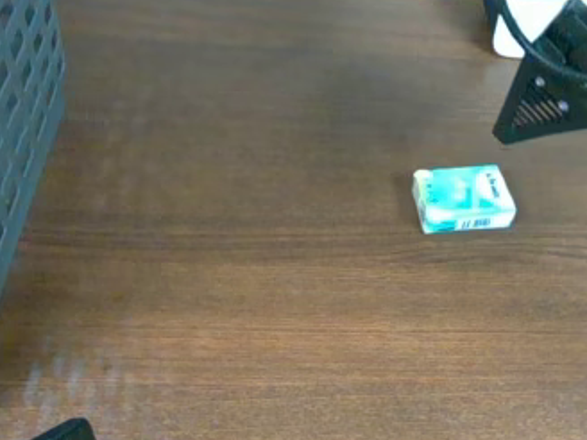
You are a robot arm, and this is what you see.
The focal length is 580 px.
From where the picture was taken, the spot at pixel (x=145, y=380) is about 39.1 cm away.
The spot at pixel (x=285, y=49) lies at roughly 62.2 cm from the camera.
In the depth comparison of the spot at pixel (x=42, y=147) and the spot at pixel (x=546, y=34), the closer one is the spot at pixel (x=546, y=34).
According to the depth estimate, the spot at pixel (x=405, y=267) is 44.7 cm from the camera.
